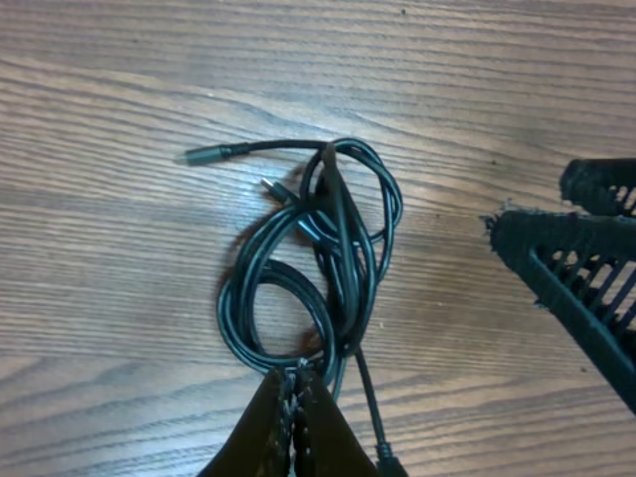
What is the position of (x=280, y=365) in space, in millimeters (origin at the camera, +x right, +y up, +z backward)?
(-23, -75, -254)

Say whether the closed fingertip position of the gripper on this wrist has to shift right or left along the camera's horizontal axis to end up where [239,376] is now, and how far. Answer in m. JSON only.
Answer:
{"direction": "left", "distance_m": 0.042}

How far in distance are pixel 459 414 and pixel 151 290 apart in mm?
213

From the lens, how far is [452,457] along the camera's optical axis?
0.940 feet

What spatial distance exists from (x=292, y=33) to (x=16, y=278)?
21.5 cm

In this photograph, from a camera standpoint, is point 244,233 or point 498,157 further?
point 498,157

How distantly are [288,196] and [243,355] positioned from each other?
9.7 centimetres

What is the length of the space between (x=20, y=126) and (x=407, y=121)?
0.753 feet

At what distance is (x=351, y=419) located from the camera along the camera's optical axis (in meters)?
0.270

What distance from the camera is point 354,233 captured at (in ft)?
0.796

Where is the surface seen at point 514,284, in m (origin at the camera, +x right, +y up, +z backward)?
(0.135, -0.031, -0.300)

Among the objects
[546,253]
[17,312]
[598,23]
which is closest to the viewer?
[546,253]

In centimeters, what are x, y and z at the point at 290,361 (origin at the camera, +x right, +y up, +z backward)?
(-1.6, -7.3, -25.7)

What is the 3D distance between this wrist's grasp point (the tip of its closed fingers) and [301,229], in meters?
0.155

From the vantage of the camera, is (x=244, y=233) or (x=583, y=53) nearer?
(x=244, y=233)

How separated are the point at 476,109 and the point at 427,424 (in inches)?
8.38

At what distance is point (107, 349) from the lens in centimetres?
23.7

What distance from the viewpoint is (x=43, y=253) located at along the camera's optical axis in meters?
0.230

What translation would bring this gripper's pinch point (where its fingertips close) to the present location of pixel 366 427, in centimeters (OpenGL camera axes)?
(3.5, -8.5, -17.7)

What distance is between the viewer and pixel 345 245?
23.7 centimetres

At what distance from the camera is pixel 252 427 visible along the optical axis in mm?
66

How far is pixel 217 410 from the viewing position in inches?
9.88

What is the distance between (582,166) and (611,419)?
0.692ft

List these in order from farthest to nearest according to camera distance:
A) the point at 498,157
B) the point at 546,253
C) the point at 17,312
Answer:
the point at 498,157, the point at 17,312, the point at 546,253

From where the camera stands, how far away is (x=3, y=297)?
0.739 feet

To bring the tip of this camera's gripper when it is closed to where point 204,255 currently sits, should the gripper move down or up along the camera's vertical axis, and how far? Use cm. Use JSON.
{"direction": "up", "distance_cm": 2.4}

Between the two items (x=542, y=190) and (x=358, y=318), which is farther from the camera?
(x=542, y=190)
